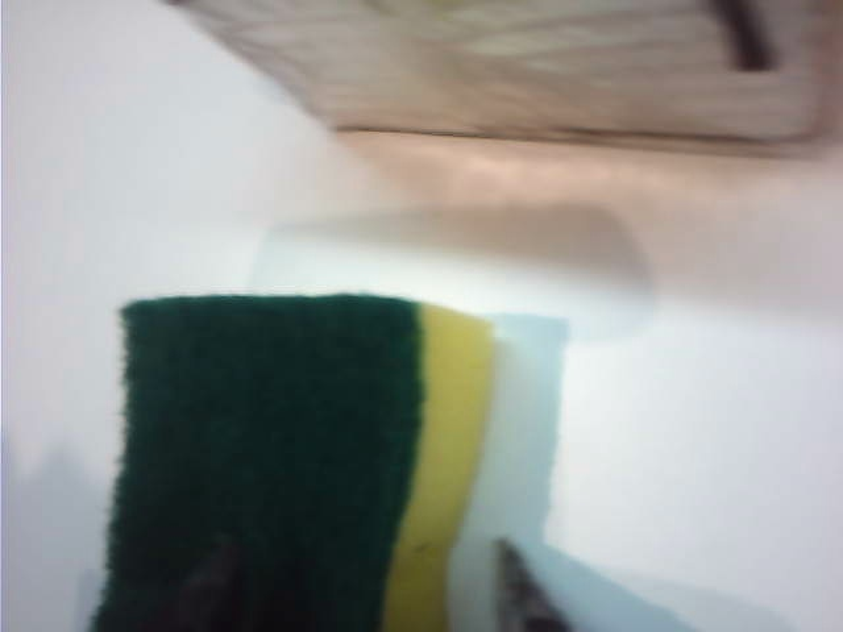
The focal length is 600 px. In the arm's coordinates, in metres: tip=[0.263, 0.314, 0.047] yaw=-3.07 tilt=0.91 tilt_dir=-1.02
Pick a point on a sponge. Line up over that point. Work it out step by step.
Sponge: at (283, 461)
Going straight down, the gripper lands at: (373, 547)
Error right in the image ≈ -0.012 m
Error up in the image ≈ 0.013 m
Image right, in the arm's axes = (cos(yaw), sin(yaw)) = (cos(-3.07), sin(-3.07)) = (-0.997, -0.072)
Image up, in the arm's axes = (-sin(yaw), cos(yaw)) = (0.072, -0.997)
Move = error right × image right + error up × image up = -0.012 × (-0.997, -0.072) + 0.013 × (0.072, -0.997) = (0.013, -0.012) m
Target = tip + move = (0.263, 0.314) + (0.013, -0.012) = (0.276, 0.302) m
Length of the move = √(0.013² + (-0.012)²) = 0.018 m
Lined up before the move (within 0.02 m)? 0.018 < 0.02, so yes
